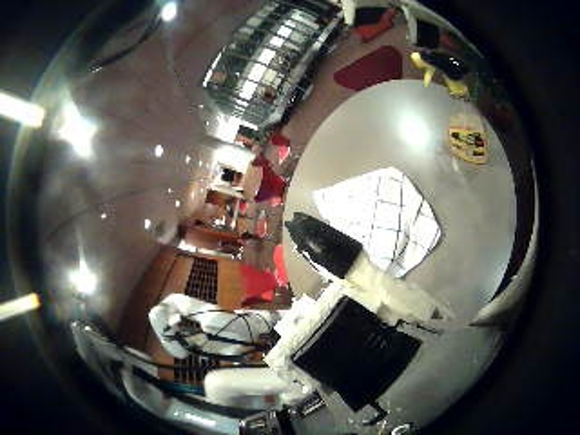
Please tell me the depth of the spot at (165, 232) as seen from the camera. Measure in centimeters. The camera is 349.1 cm from the spot at (165, 232).
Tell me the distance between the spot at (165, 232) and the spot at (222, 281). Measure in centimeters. About 248.0 cm.
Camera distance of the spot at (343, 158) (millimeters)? 477 mm, roughly.
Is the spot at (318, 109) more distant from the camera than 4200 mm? No.
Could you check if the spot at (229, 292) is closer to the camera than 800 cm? Yes.
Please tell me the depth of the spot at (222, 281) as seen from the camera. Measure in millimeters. Maybe 3344 mm.
